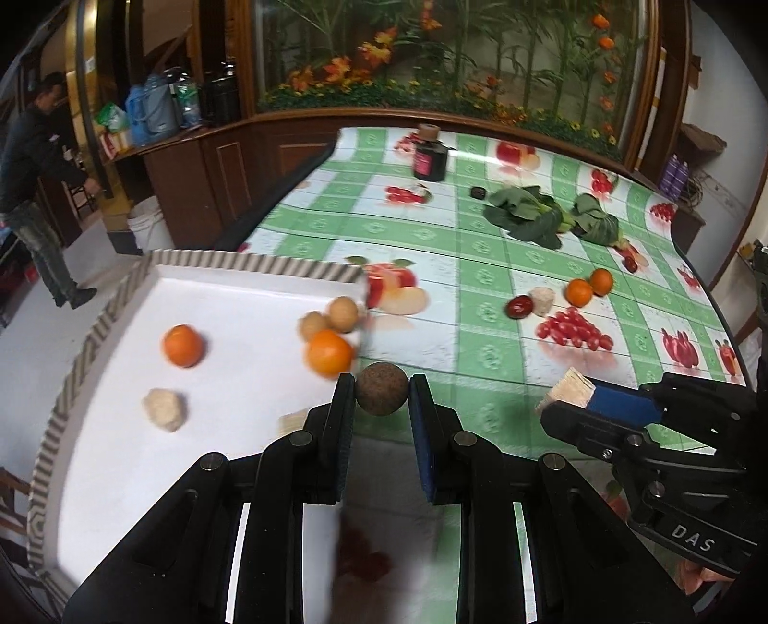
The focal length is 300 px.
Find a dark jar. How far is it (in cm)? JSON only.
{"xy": [430, 159], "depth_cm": 41.6}
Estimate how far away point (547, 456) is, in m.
0.068
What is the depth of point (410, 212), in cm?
36.7
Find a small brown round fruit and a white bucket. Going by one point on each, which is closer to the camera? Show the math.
Small brown round fruit: pixel (382, 382), depth: about 11.6 cm
White bucket: pixel (148, 226), depth: about 127.3 cm
Compare the depths: 11.6 < 127.3
Closer: small brown round fruit
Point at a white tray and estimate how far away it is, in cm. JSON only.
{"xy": [257, 378], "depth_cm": 19.5}
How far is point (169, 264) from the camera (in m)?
0.233
